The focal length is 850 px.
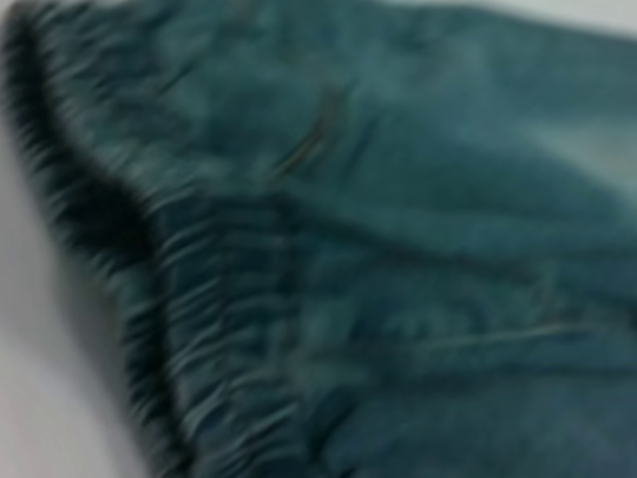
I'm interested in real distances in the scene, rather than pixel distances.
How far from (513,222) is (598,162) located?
0.167 m

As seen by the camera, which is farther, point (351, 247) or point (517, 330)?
point (517, 330)

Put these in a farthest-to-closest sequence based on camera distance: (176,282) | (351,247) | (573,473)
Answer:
(573,473)
(351,247)
(176,282)

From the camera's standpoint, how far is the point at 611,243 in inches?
14.37

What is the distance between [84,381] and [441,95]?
21.0 cm

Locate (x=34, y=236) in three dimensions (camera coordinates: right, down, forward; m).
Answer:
(-0.085, -0.001, 0.251)

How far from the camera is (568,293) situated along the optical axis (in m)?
0.359

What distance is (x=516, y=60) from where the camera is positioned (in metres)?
0.482

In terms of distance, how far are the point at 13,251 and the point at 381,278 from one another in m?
0.118

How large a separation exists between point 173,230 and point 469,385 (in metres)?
0.131

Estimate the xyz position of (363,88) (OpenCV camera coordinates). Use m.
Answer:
(0.018, -0.060, 0.340)

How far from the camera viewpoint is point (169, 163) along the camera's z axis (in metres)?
0.250

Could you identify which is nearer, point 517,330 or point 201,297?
point 201,297

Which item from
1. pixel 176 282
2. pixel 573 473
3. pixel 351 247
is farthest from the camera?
pixel 573 473

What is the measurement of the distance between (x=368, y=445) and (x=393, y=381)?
0.028 meters

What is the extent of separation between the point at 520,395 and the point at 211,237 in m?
0.148

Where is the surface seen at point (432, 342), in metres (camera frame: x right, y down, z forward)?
(0.040, 0.036, 0.300)

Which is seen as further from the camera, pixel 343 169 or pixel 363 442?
pixel 343 169

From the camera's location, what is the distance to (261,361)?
0.814ft

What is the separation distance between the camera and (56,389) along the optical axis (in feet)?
0.755

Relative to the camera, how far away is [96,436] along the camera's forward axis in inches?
9.04

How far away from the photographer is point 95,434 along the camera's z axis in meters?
0.230

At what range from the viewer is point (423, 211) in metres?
0.338
